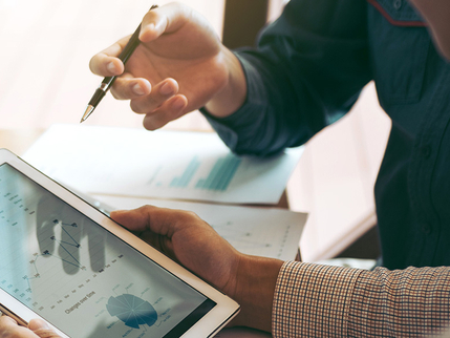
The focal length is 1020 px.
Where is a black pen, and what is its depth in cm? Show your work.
Location: (112, 78)
Endpoints: (81, 122), (155, 5)
Span in pixels = sqrt((155 - 81)^2 + (122 - 5)^2) = 138 px
True span ≈ 13.8 cm
Depth = focal length * true span / span in pixels = 1020 * 13.8 / 138 = 102.0 cm
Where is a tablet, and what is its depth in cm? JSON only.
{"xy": [64, 267], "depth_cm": 82.8}
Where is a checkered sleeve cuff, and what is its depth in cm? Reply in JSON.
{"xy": [314, 307], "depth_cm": 84.7}
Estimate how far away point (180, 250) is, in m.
0.88
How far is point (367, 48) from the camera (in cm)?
116.6
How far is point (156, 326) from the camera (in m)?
0.80
